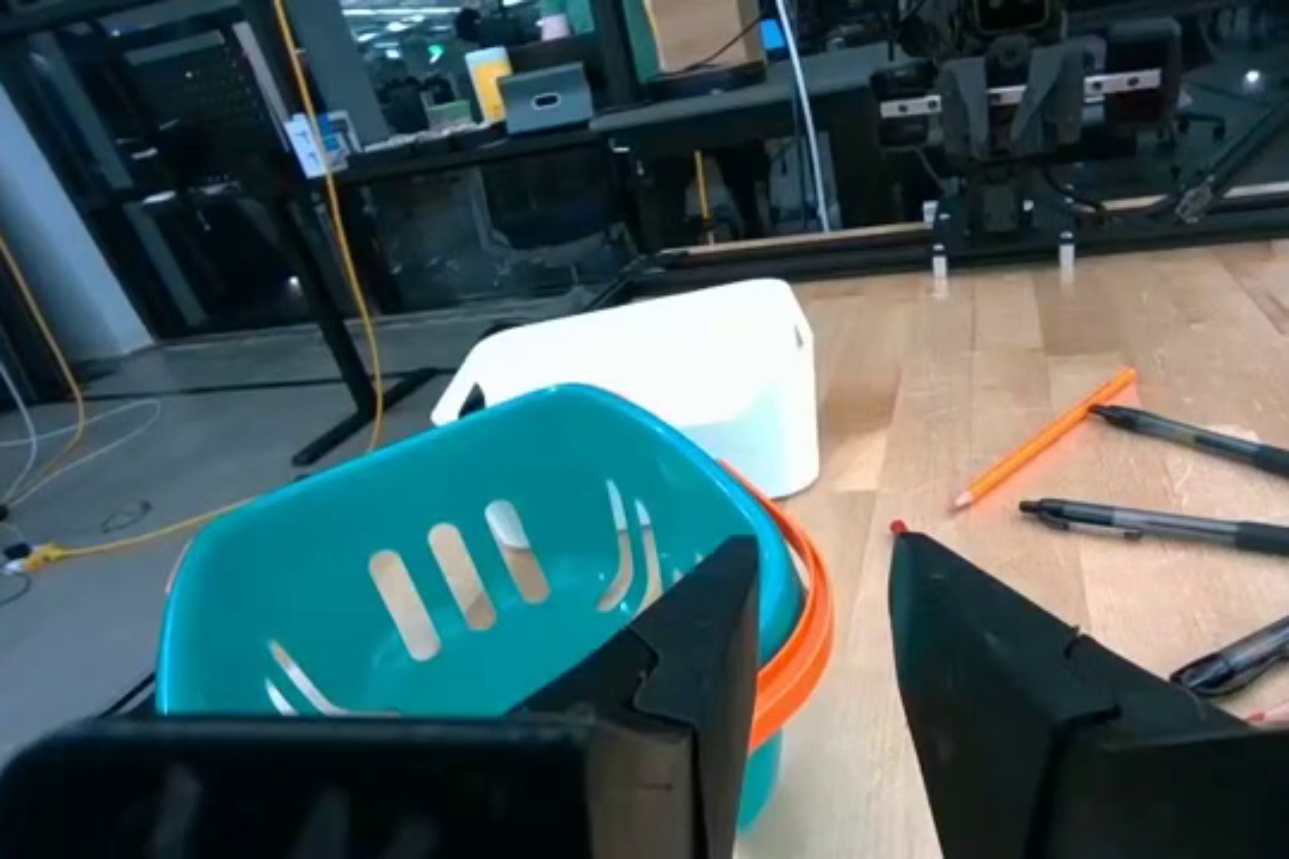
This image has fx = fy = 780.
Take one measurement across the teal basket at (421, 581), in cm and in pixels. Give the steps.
Real size ≈ 19.1 cm
Opposite edges: (166, 622), (758, 505)
Size in the image = √((758 - 166)² + (622 - 505)²) = 603 px
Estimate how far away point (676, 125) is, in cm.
111.0
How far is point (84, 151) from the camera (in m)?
3.540
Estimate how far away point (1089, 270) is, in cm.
63.8
